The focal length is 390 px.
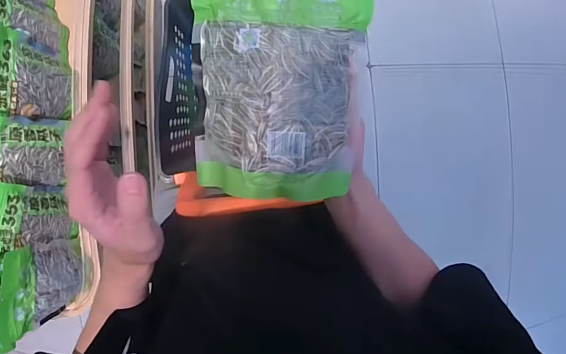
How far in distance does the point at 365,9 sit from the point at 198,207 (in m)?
0.354

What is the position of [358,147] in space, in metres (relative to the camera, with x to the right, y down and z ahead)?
(0.075, -0.029, 0.385)

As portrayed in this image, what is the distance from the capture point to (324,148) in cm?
36.3

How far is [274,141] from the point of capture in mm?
349

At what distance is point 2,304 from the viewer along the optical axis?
0.503m

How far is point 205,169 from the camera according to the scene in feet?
1.256

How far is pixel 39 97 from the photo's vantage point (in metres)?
0.593

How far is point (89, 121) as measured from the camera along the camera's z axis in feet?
0.753

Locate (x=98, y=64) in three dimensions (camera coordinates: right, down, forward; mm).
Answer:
(-479, -278, 895)

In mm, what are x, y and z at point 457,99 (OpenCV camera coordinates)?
(724, -298, 1470)

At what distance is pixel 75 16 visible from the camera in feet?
2.262

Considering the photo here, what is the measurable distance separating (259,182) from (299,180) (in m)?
0.036

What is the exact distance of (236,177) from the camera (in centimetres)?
36.4

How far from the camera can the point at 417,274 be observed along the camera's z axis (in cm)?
40.3
